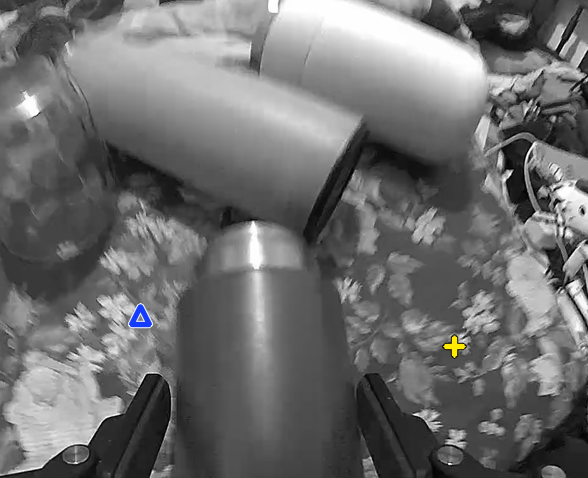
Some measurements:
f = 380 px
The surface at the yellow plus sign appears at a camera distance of 0.176 m.
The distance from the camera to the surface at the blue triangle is 0.155 m.
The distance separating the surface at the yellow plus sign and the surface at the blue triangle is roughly 0.156 m.
